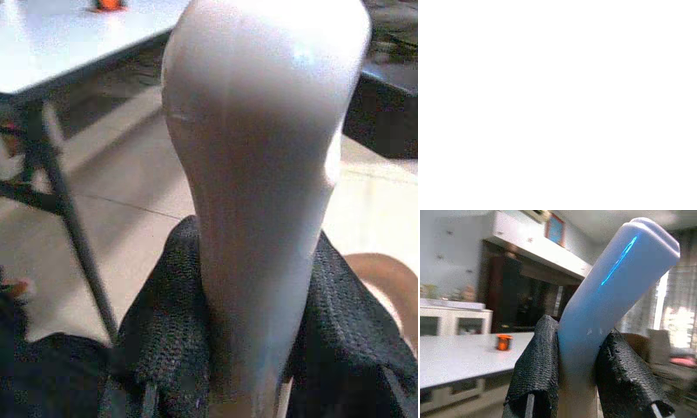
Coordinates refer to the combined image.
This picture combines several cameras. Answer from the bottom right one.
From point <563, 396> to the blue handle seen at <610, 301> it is 5.0 cm.
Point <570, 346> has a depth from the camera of 7.3 cm.
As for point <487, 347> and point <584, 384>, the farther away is point <487, 347>.
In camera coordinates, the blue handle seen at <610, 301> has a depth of 6.7 cm.
